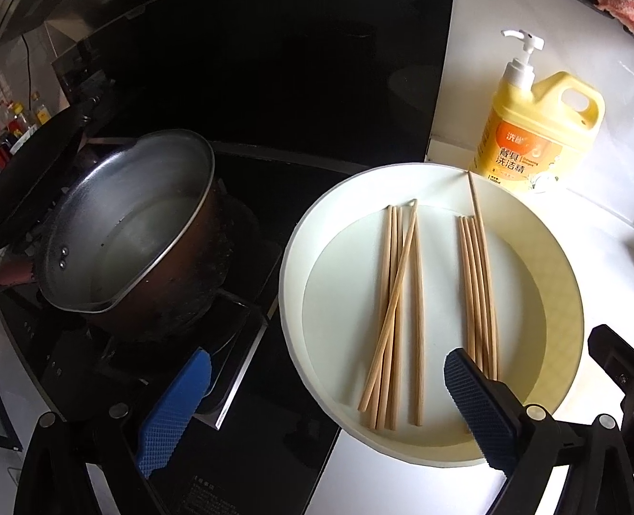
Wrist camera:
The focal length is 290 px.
distance from camera to the black stove at <252, 426>: 9 in
measured depth of the dark pot at <132, 245>: 11 in
excess range of the surface at <468, 95> relative to the surface at <108, 327>: 6 in
the surface at <408, 437> vs the surface at <446, 72> closest: the surface at <408, 437>
the surface at <378, 176> depth (from camera): 12 in
direct distance the dark pot at <132, 245>–the surface at <408, 437>: 13 in
